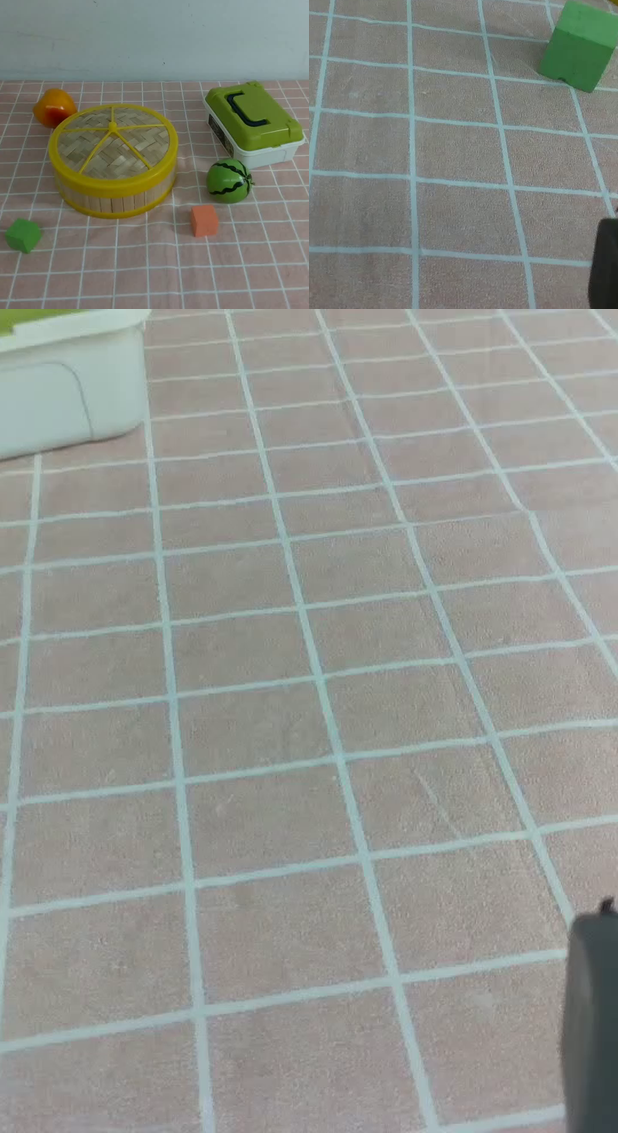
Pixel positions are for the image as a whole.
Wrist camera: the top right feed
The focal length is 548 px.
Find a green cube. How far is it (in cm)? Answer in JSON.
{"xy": [579, 46], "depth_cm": 30.9}
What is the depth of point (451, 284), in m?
0.227
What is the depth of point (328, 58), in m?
0.310
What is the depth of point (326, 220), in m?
0.238
